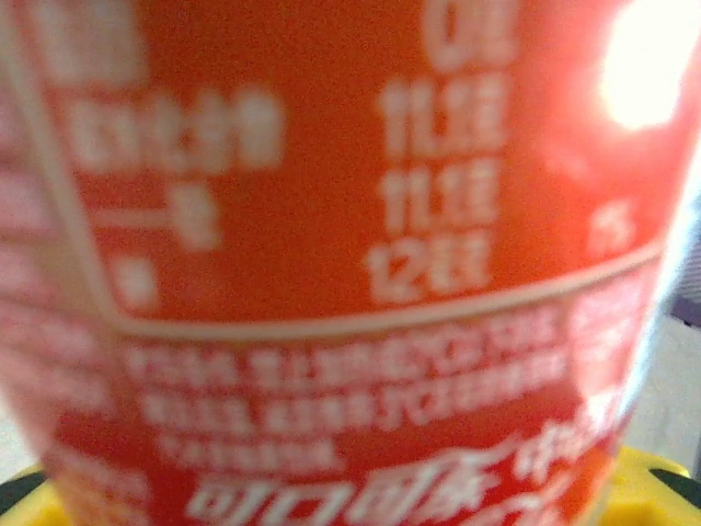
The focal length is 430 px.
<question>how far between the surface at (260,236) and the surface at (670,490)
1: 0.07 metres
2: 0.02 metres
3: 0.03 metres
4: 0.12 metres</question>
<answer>1</answer>
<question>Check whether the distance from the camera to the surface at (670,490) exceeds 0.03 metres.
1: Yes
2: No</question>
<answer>1</answer>
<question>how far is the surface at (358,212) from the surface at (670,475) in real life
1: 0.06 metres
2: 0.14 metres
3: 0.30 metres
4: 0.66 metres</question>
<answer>1</answer>
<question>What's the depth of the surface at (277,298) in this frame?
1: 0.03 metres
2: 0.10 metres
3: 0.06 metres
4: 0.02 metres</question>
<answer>1</answer>
